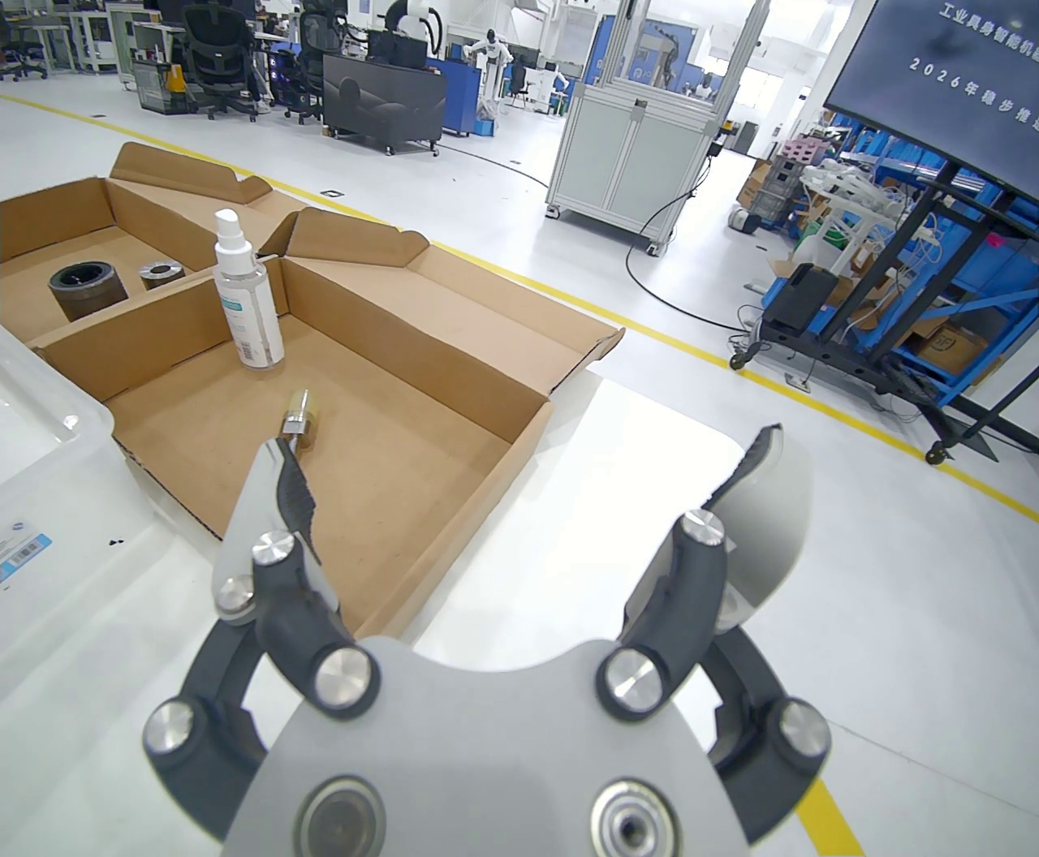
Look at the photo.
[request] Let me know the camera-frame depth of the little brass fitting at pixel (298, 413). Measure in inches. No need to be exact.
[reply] Approximately 13 inches
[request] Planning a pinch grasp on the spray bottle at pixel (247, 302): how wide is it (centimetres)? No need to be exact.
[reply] Approximately 4 centimetres
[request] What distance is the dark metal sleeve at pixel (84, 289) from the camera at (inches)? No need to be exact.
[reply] Approximately 12 inches
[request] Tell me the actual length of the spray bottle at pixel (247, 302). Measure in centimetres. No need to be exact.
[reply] Approximately 14 centimetres
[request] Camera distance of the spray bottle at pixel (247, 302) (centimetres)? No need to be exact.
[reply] Approximately 33 centimetres
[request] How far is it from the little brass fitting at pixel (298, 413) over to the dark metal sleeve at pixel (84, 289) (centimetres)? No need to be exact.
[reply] Approximately 22 centimetres
